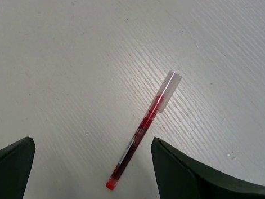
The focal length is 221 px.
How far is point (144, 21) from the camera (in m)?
0.25
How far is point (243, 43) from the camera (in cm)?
22.9
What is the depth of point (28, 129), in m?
0.26
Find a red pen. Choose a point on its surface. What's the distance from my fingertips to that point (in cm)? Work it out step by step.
Where the fingertips would meet: at (92, 143), depth ≈ 14.9 cm
Red pen: at (142, 130), depth ≈ 23.4 cm
Forward = object depth − fingertip depth = 23.4 − 14.9 = 8.5 cm
Right of the fingertips ≈ 4.9 cm
Down from the fingertips ≈ -0.4 cm
Straight-line distance = √(forward² + right² + down²) = √(8.5² + 4.9² + (-0.4)²) = 9.8 cm
